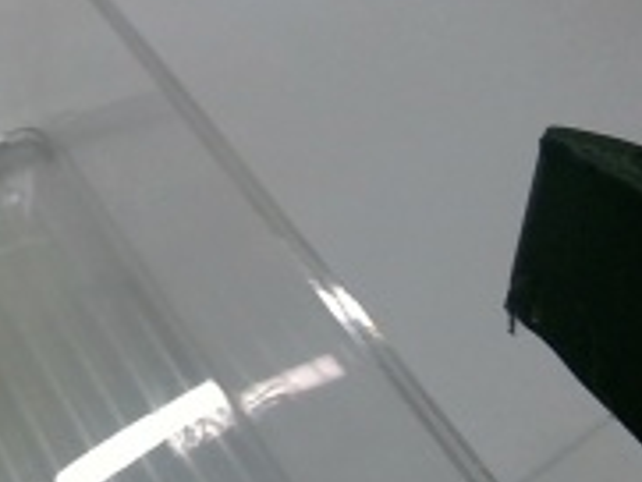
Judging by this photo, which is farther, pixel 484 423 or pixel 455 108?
pixel 455 108

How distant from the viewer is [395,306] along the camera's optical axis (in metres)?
0.24

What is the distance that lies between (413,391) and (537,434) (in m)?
0.10

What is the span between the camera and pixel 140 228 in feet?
0.75

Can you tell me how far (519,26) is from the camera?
34.1 cm

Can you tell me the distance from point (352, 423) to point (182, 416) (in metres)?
0.05

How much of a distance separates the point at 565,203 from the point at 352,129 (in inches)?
7.45

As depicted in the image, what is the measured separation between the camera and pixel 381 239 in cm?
25.6

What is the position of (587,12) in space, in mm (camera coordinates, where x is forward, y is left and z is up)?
(359, -110, 98)

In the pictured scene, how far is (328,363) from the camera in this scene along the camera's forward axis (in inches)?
6.76

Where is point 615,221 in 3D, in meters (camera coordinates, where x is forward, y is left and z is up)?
(0.089, -0.030, 0.002)

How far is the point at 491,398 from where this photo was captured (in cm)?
23.5

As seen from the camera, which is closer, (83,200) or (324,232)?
(83,200)

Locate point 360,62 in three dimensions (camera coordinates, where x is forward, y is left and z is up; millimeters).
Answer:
(303, -13, 68)

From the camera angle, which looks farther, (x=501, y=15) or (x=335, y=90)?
(x=501, y=15)

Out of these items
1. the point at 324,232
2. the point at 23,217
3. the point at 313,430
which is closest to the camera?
the point at 313,430

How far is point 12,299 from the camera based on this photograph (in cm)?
20.4

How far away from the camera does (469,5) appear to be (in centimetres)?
34.1

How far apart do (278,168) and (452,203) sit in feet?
0.20

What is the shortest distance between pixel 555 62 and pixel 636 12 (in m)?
0.06

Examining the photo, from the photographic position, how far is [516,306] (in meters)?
0.10

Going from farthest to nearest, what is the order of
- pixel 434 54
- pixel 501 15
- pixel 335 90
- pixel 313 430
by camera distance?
pixel 501 15 → pixel 434 54 → pixel 335 90 → pixel 313 430
